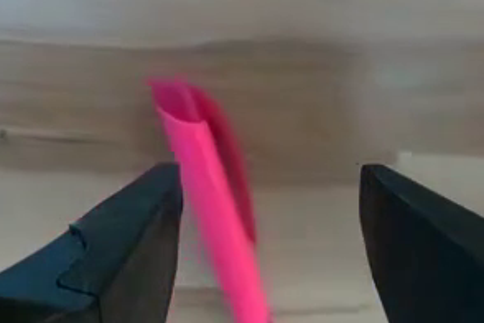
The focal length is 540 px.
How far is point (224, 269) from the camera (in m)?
0.150
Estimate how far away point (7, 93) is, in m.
0.139
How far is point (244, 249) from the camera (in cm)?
15.0
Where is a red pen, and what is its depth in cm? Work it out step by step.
Pixel: (213, 191)
Opposite edges: (203, 241), (253, 224)
Apparent size = √((253 − 203)² + (241 − 224)²) = 53 px
Actual size ≈ 1.5 cm
Distance = focal length × actual size ÷ apparent size = 540 × 1.5 ÷ 53 = 15.3 cm
